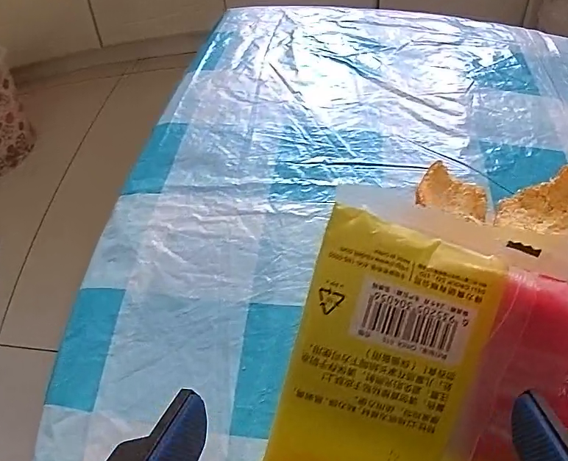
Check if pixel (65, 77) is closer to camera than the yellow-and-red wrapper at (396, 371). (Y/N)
N.

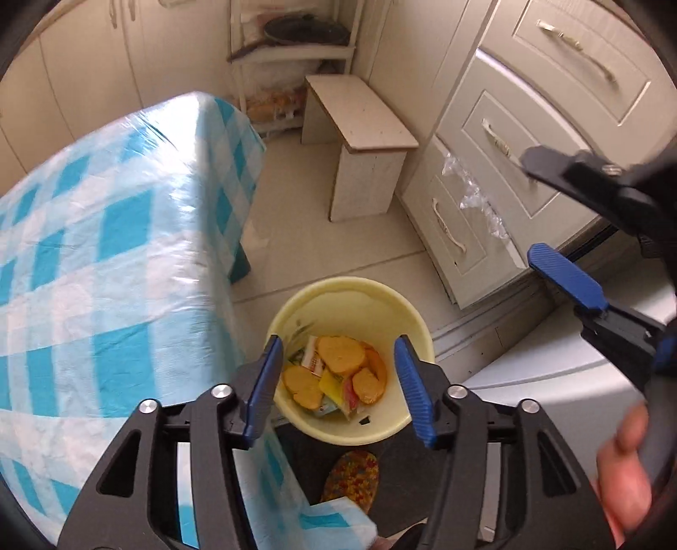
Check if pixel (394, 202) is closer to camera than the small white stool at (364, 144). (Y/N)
N.

